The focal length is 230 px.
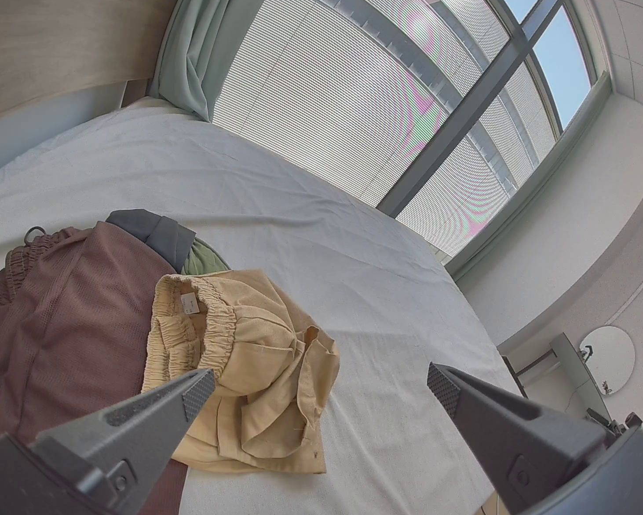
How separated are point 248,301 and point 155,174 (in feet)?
1.432

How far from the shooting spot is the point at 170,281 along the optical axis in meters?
0.256

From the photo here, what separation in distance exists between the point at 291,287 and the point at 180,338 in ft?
0.878

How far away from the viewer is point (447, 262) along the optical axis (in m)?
2.001

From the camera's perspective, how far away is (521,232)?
1.608 meters

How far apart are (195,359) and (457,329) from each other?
94.8 cm

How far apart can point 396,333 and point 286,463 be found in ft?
1.399

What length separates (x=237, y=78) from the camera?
33.65 inches

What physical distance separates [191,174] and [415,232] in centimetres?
159.4

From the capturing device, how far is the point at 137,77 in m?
0.596

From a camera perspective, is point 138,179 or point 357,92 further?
point 357,92

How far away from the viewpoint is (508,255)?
5.502 ft

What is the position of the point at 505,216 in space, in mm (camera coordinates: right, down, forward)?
(1607, -352, 1647)

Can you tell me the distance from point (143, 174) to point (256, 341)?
0.492m

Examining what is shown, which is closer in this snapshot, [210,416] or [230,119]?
[210,416]

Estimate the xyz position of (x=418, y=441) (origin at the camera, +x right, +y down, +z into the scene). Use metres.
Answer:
(0.196, 0.366, 0.356)

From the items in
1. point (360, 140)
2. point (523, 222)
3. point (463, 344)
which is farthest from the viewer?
point (523, 222)

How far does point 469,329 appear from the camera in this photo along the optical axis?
3.045ft

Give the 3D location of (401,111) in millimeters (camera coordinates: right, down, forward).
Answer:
(473, -859, 1157)

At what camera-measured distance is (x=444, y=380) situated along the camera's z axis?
0.247ft

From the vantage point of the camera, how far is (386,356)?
1.602ft

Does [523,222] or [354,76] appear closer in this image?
[354,76]

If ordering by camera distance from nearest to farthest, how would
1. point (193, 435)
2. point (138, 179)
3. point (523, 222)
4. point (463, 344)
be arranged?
point (193, 435), point (138, 179), point (463, 344), point (523, 222)
